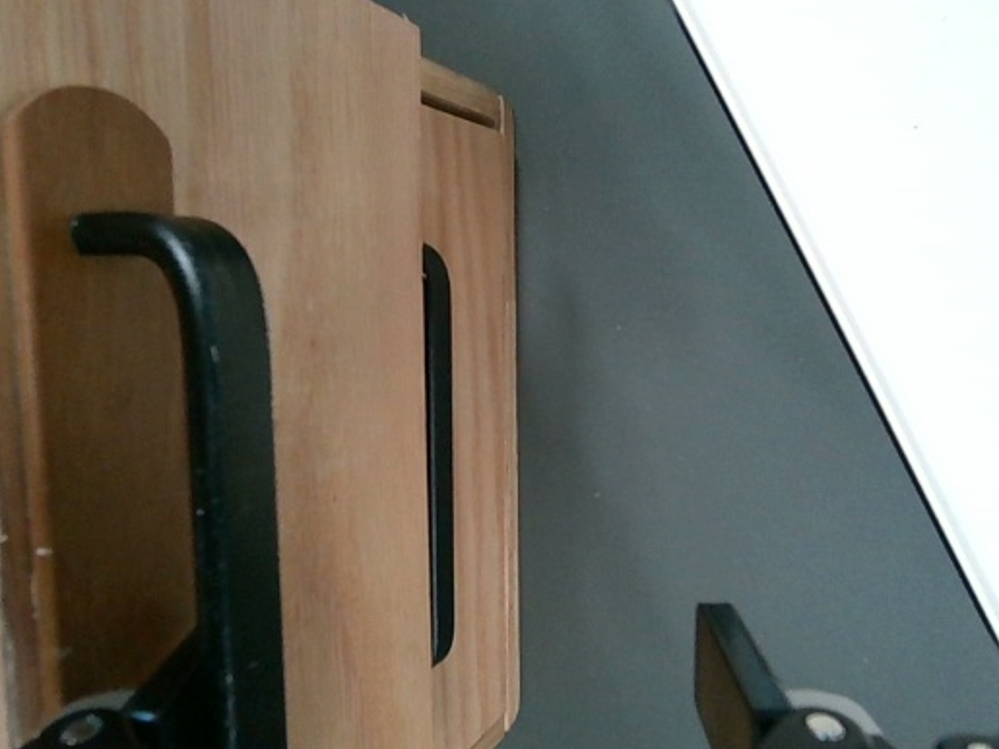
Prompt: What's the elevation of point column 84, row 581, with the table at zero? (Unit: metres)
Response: 0.281m

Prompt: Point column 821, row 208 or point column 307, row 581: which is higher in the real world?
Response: point column 307, row 581

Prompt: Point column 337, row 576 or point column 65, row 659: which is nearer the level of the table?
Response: point column 337, row 576

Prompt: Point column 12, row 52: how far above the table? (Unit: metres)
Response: 0.279m

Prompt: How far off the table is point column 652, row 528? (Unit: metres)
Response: 0.000m

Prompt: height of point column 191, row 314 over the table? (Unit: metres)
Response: 0.279m

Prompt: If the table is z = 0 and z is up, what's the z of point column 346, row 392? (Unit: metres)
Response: 0.206m

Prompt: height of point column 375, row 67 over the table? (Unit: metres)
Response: 0.182m

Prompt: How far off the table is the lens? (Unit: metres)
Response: 0.359m

